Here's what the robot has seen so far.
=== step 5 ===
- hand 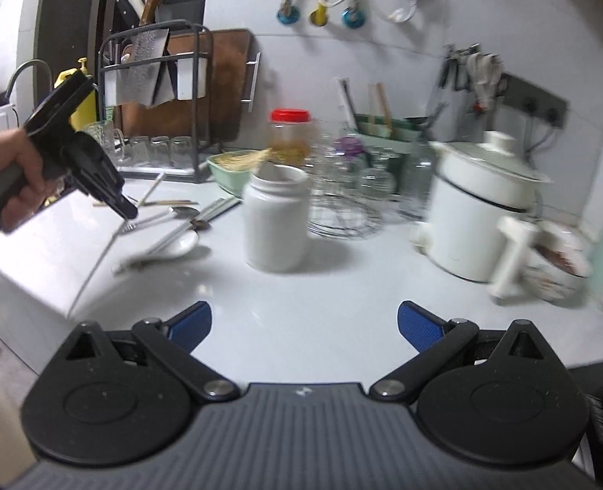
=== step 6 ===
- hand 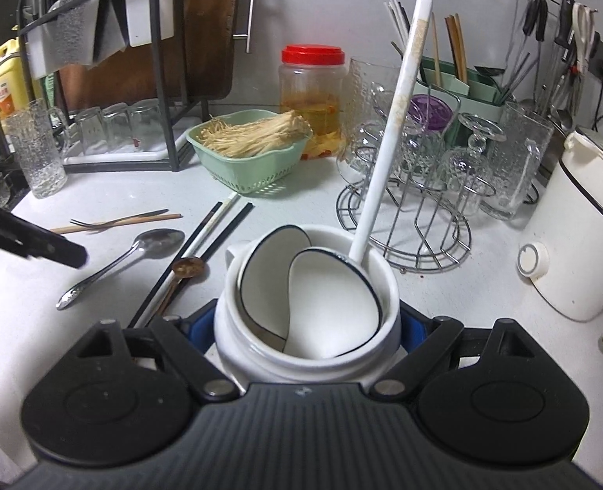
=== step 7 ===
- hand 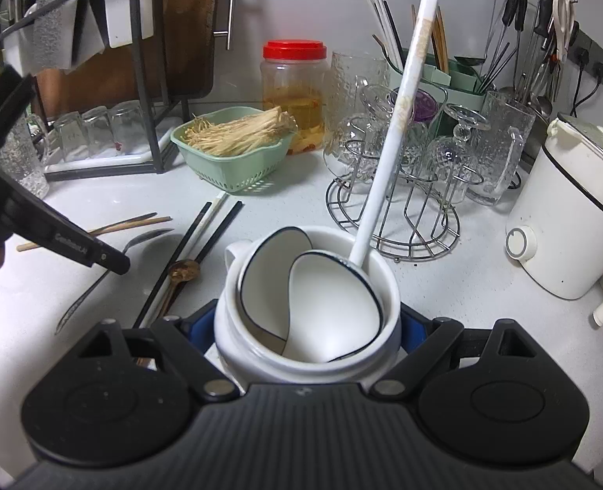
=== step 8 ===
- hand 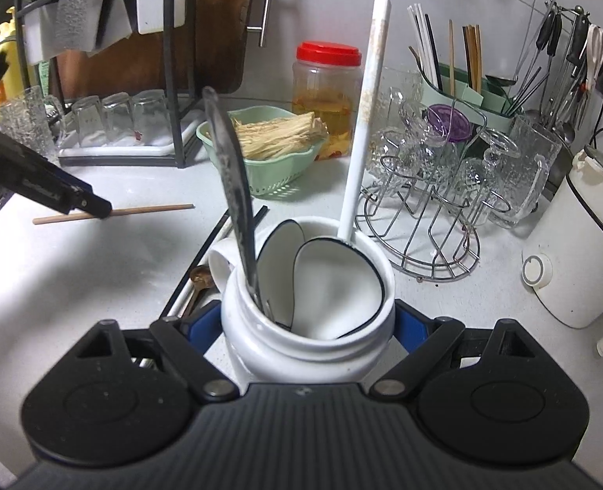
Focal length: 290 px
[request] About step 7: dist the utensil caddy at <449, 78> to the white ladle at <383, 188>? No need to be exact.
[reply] 346 mm
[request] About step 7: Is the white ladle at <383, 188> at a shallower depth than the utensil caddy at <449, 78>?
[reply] Yes
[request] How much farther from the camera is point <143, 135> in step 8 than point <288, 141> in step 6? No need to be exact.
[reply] 63 mm
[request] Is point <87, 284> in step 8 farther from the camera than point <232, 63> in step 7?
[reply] No
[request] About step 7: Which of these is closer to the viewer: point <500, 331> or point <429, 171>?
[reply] Point <500, 331>
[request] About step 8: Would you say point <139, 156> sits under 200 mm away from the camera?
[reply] No
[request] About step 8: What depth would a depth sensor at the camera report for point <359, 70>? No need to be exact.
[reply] 344 mm
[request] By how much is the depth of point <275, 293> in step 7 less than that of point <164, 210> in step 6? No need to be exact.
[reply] 221 mm
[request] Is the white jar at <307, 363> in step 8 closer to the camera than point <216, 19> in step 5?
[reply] Yes
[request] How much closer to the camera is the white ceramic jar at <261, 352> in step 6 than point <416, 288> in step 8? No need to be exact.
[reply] 193 mm
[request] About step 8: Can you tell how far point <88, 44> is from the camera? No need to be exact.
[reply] 238 mm
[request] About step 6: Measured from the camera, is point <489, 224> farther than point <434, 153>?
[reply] Yes
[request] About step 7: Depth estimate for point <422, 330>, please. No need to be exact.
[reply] 90 mm
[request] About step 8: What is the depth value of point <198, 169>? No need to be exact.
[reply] 372 mm
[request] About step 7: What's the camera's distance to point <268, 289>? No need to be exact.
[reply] 98 mm
